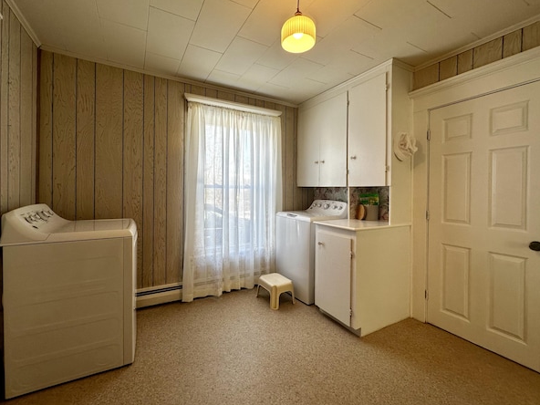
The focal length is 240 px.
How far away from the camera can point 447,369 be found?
177cm

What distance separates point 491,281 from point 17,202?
375 centimetres

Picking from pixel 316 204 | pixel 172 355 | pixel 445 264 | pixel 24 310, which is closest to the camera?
pixel 24 310

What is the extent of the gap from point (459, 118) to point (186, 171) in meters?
2.72

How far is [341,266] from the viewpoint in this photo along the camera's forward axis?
90.2 inches

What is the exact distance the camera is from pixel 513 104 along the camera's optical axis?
1872 millimetres

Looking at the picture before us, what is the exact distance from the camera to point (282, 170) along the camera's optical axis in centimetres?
349

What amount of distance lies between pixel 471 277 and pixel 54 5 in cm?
382

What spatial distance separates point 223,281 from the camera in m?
3.05

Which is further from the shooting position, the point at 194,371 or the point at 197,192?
the point at 197,192

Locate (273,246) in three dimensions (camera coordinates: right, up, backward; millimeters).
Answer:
(41, -606, -3343)

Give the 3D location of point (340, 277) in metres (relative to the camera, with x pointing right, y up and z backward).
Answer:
(0.66, -0.71, -2.30)

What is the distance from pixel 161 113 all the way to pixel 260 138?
1.20 m

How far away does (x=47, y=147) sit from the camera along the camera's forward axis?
220cm

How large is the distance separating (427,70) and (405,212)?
1387 mm

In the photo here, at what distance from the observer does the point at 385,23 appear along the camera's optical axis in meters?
1.82

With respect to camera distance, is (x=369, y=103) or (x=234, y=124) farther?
(x=234, y=124)

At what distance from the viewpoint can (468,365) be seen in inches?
71.9

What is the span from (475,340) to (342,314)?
1082mm

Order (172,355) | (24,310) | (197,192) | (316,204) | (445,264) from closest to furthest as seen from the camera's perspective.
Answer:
(24,310) → (172,355) → (445,264) → (197,192) → (316,204)

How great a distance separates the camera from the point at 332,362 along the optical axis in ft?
6.02

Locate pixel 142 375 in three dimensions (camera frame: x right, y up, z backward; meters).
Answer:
(-0.89, -1.20, -1.68)

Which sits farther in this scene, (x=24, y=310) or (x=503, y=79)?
(x=503, y=79)
